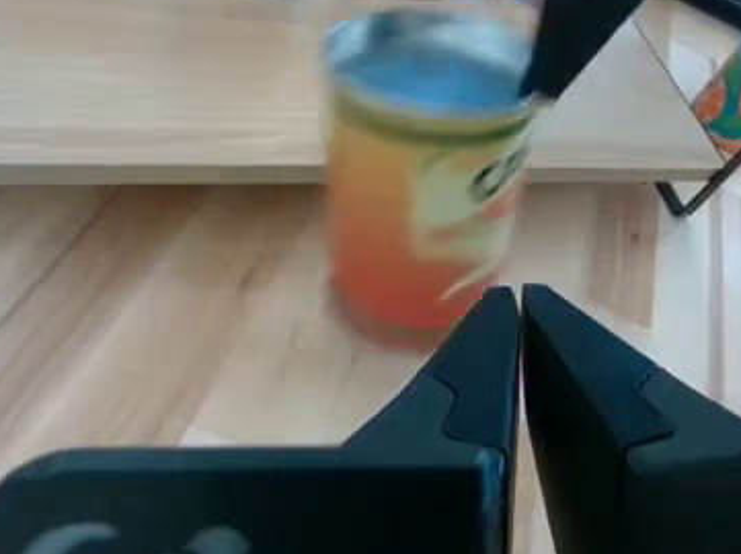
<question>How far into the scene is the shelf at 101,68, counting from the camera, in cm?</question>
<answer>26.6 centimetres</answer>
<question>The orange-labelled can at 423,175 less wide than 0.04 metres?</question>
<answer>no</answer>
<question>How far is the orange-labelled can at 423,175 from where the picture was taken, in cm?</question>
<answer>19.2 centimetres</answer>
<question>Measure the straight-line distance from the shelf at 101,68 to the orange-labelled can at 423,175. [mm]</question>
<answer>159 millimetres</answer>
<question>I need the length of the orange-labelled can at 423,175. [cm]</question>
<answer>11.1 centimetres</answer>
